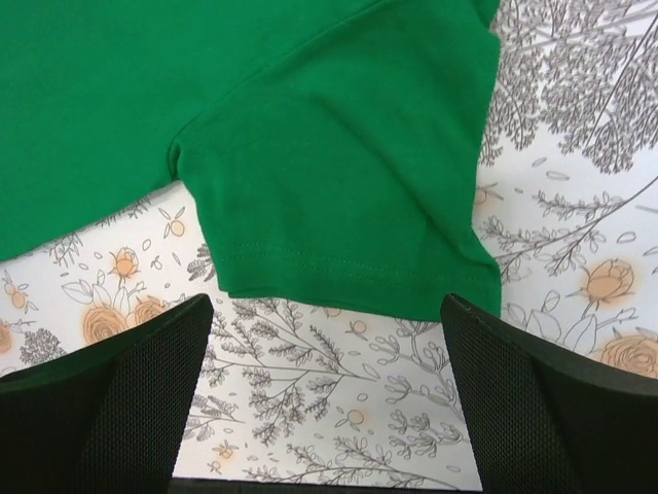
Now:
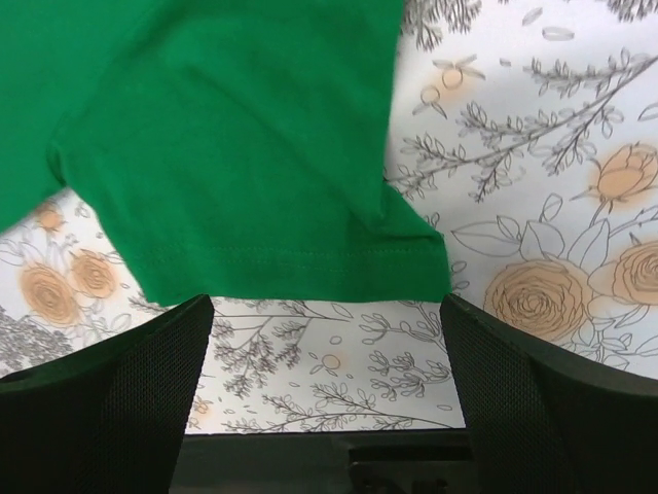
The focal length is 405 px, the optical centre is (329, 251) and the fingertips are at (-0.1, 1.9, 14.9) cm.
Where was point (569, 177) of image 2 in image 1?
[565, 279]
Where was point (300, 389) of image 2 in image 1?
[324, 441]
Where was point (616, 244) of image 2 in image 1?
[602, 335]
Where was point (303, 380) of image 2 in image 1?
[328, 432]
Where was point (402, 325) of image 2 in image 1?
[422, 389]
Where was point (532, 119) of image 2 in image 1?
[537, 233]
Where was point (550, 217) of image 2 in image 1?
[550, 309]
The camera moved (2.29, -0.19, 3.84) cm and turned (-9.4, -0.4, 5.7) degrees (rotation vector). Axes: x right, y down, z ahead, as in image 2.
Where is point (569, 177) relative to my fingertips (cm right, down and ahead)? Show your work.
In image 1: (565, 279)
Lens distortion: small
Without the rotation = (565, 279) rotated by (9.4, 0.4, -5.7) degrees = (569, 188)
Parallax in y = 188 − 177 = 11 px
Pixels from centre = 188 − 251 = -63 px
Depth = (focal length × move down − pixels from centre × move ahead) / parallax = (405 × (-0.19) − (-63) × 3.84) / 11 = (-76.95 − (-241.92)) / 11 = 164.97 / 11 = 15.0 cm
Right of the camera = (x − centre x) × depth / focal length = (569 − 329) × 15.0 / 405 = 8.9 cm
Down from the camera = (y − centre y) × depth / focal length = (177 − 251) × 15.0 / 405 = -2.7 cm
Offset = (right, down, depth) − fingertips = (8.9, -2.7, 15.0) − (-0.1, 1.9, 14.9) = (9.0, -4.6, 0.1) cm
Would the fingertips close on that exact spot? no
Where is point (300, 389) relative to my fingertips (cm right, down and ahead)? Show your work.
In image 1: (324, 441)
Lens distortion: small
Without the rotation = (324, 441) rotated by (9.4, 0.4, -5.7) degrees = (342, 365)
Parallax in x = 342 − 300 = 42 px
Pixels from centre = 342 − 329 = 13 px
Depth = (focal length × move right − pixels from centre × move ahead) / parallax = (405 × 2.29 − 13 × 3.84) / 42 = (927.45 − 49.92) / 42 = 877.53 / 42 = 20.9 cm
Right of the camera = (x − centre x) × depth / focal length = (300 − 329) × 20.9 / 405 = -1.5 cm
Down from the camera = (y − centre y) × depth / focal length = (389 − 251) × 20.9 / 405 = 7.1 cm
Offset = (right, down, depth) − fingertips = (-1.5, 7.1, 20.9) − (-0.1, 1.9, 14.9) = (-1.4, 5.2, 6.0) cm
Would the fingertips close on that exact spot? no
